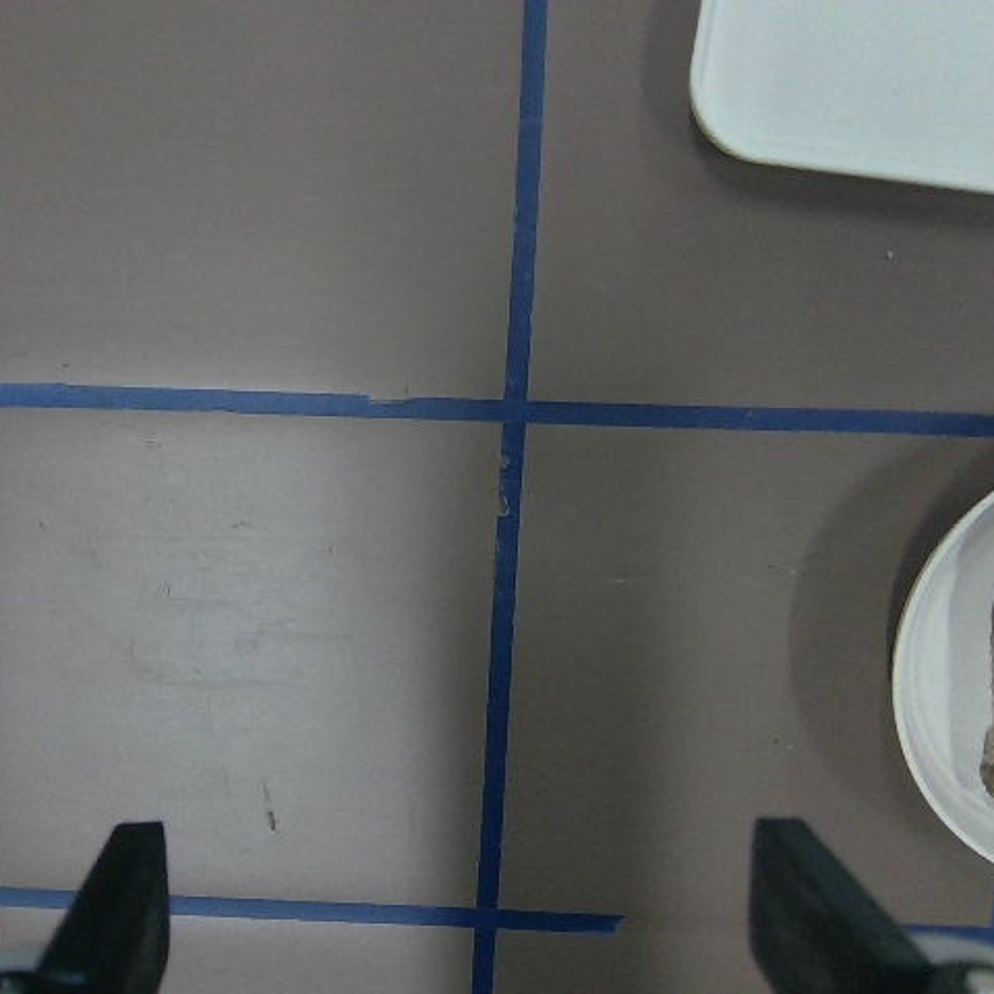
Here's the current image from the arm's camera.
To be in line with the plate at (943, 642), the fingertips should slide 23.8 cm right.
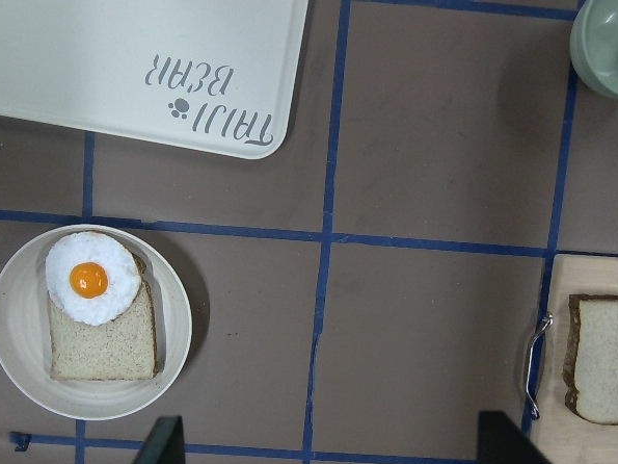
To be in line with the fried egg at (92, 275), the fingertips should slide 20.7 cm left.
